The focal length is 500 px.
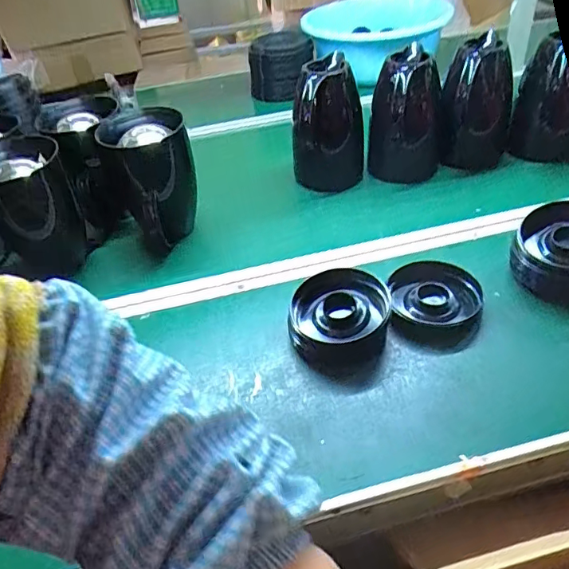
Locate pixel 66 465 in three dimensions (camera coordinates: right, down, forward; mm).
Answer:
(-99, 82, 229)

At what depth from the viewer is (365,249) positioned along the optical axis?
76.6 cm

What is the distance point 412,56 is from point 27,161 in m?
0.650

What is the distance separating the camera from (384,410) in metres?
0.558

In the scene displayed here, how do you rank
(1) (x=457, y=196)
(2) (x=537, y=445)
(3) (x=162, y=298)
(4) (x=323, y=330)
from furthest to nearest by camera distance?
(1) (x=457, y=196) → (3) (x=162, y=298) → (4) (x=323, y=330) → (2) (x=537, y=445)

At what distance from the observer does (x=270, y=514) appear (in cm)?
21.7

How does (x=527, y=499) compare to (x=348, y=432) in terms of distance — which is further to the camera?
(x=527, y=499)

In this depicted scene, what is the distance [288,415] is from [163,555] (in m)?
0.356

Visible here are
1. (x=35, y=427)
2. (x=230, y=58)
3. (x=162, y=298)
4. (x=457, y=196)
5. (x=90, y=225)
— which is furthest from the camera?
(x=230, y=58)

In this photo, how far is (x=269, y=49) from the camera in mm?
1239

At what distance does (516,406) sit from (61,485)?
49.2 cm

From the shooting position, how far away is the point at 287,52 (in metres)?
1.254

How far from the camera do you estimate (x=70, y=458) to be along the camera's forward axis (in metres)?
0.229

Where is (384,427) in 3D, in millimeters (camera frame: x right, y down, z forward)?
(108, 155, 545)

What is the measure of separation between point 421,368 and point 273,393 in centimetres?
17.9

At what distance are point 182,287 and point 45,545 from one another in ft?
1.750

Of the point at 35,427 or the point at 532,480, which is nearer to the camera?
the point at 35,427

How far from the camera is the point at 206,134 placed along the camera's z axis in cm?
113.3

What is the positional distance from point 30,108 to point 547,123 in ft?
3.250

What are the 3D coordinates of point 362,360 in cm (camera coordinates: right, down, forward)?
(9.4, 9.2, 60.8)

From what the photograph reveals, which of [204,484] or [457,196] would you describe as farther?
[457,196]

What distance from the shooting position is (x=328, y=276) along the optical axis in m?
0.651

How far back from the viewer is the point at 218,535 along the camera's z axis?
213 mm
